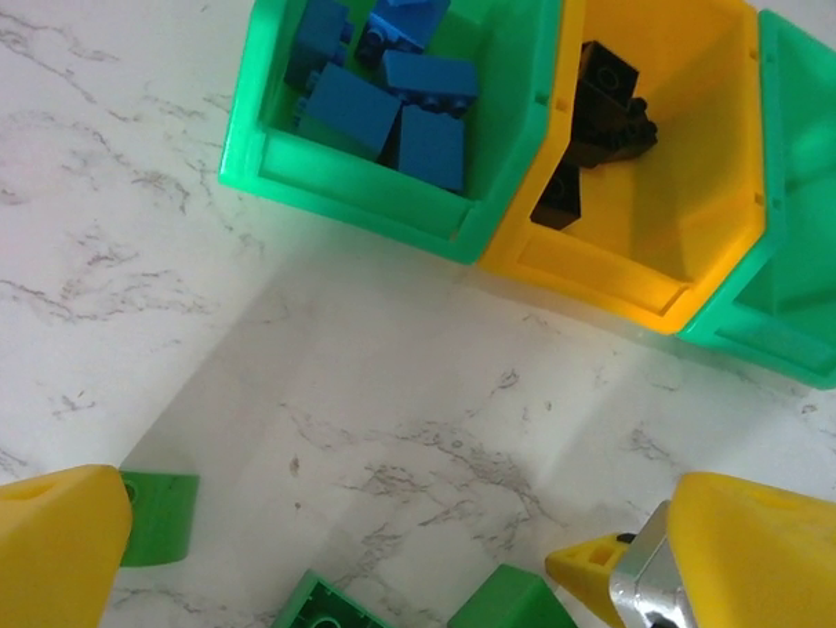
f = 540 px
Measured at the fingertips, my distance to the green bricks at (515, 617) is 160 mm.
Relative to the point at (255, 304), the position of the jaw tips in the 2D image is lower.
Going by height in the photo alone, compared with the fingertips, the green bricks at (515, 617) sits lower.
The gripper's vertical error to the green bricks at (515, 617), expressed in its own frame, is 138 mm down.
